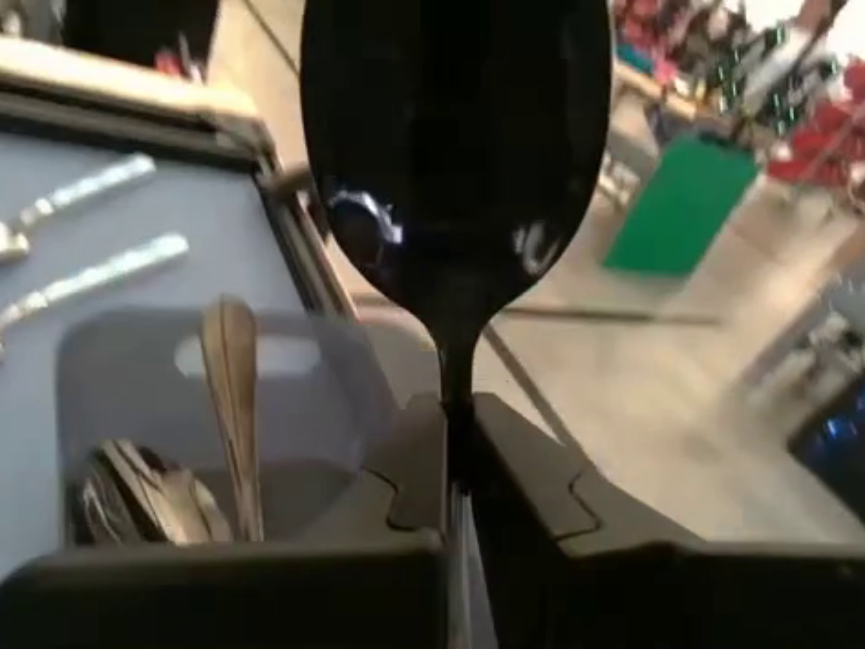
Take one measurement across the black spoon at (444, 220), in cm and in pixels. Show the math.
Real size: about 4.2 cm
Edges: (328, 220), (582, 220)
Apparent size = 582 - 328 = 254 px
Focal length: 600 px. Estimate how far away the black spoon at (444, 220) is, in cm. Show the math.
Distance from the camera = focal length * real size / apparent size = 600 * 4.2 / 254 = 9.9 cm
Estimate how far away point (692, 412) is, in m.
2.162
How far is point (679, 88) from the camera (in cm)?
289.0
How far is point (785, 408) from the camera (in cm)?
245.9
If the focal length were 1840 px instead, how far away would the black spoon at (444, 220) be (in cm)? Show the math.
Distance from the camera = focal length * real size / apparent size = 1840 * 4.2 / 254 = 30.4 cm
